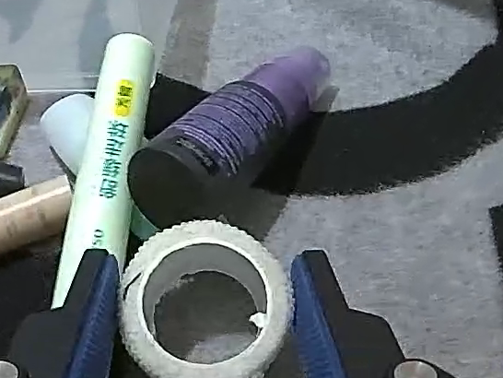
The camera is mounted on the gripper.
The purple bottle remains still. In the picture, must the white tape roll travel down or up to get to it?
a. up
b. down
a.
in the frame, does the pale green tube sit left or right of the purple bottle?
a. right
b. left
b.
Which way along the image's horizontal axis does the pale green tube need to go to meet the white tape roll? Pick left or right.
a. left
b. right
b.
